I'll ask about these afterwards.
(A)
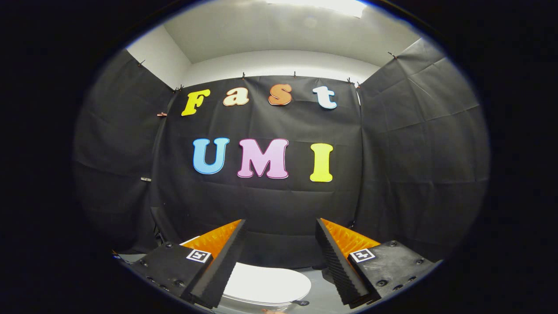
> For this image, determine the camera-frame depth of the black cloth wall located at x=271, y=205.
About 90.9 cm.
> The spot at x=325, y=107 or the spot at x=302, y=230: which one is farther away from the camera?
The spot at x=325, y=107.
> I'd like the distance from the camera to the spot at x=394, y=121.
About 71.2 cm.
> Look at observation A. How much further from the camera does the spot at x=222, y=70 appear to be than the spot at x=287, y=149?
About 34.4 cm.
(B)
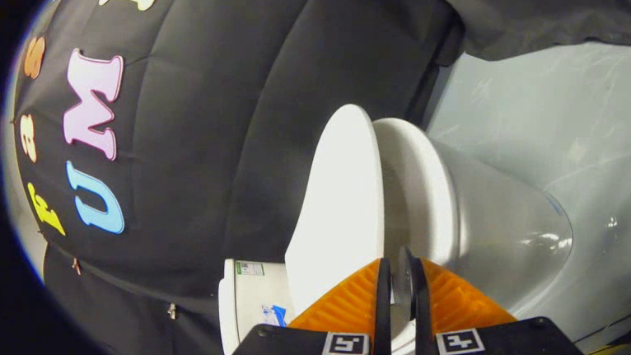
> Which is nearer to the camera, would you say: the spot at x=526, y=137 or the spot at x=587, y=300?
The spot at x=587, y=300.
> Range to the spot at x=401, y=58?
About 69.8 cm.
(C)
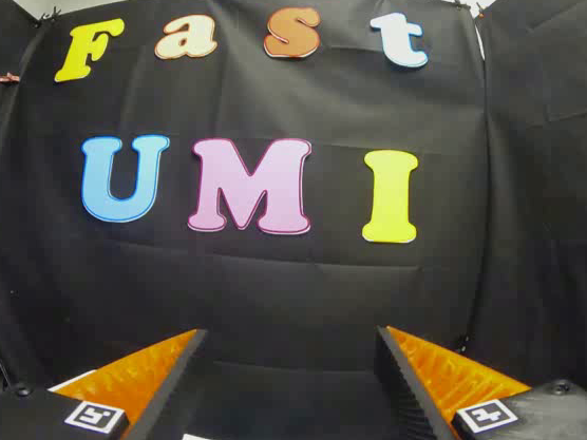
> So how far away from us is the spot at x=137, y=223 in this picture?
About 96.6 cm.
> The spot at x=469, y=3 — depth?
About 112.2 cm.
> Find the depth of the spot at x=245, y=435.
About 91.6 cm.
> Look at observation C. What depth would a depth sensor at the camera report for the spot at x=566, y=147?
About 70.0 cm.
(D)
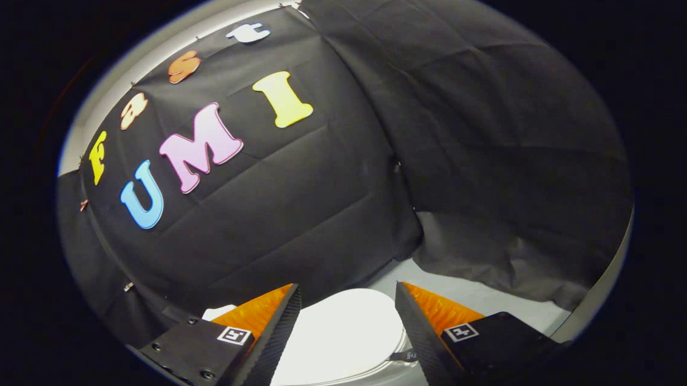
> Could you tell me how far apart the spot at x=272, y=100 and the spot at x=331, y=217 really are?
About 62.3 cm.
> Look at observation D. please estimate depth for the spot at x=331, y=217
About 83.9 cm.
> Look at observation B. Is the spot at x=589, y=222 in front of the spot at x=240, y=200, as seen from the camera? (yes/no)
Yes.
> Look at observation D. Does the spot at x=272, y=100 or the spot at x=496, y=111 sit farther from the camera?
The spot at x=272, y=100.
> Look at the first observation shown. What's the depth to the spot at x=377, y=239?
About 60.3 cm.
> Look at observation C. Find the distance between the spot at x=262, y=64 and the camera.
About 103.0 cm.
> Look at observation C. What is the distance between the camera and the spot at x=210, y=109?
About 100.7 cm.
